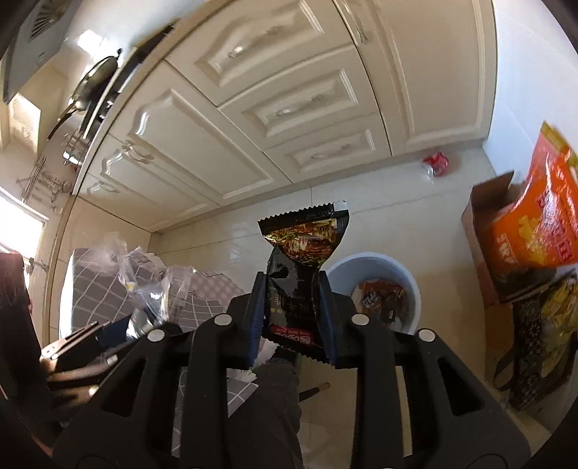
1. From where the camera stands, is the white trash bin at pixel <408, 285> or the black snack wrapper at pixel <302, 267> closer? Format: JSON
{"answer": "black snack wrapper"}
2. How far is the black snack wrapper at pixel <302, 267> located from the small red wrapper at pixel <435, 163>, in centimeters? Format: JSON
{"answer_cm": 78.1}
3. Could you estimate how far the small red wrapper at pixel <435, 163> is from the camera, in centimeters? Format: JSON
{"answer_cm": 65.7}
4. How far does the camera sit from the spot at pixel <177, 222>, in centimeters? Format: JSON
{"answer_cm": 128.7}
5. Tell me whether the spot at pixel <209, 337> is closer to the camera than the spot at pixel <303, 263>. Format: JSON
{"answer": true}
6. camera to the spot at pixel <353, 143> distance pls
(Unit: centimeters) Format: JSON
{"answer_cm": 67.4}
